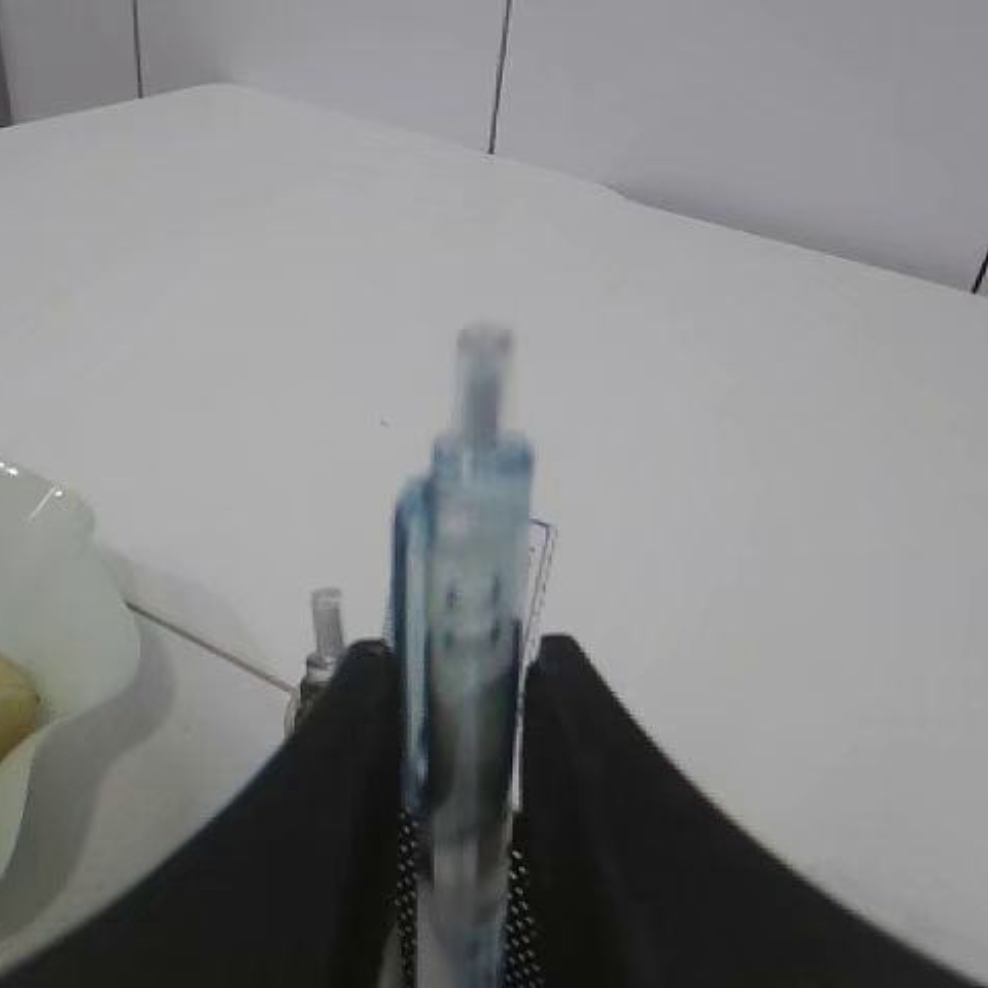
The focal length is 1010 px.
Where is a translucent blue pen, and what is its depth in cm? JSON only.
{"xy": [460, 519], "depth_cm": 10.2}
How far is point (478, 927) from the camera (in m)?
0.124
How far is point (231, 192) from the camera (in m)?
0.750
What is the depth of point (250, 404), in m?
0.495
